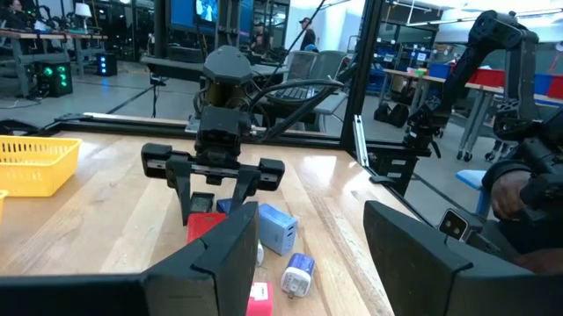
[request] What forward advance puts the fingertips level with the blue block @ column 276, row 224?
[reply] around 20.9 centimeters
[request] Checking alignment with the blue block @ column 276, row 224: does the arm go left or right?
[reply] left
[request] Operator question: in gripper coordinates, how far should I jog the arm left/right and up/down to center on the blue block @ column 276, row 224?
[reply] left by 2.0 centimeters; down by 13.8 centimeters
